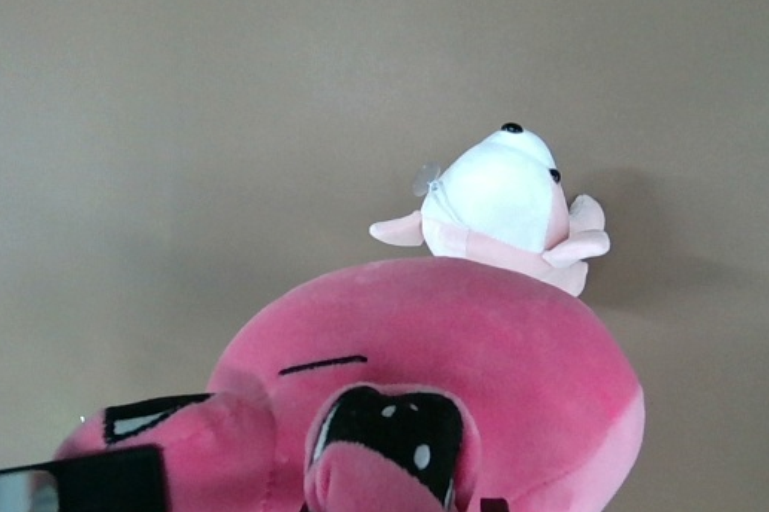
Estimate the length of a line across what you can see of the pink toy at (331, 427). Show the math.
True size ≈ 17.2 cm
Edges: (148, 401), (628, 469)
Size in pixels = √((628 − 148)² + (469 − 401)²) = 485 px
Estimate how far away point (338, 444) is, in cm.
14.5
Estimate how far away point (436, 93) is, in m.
0.544
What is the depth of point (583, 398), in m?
0.203
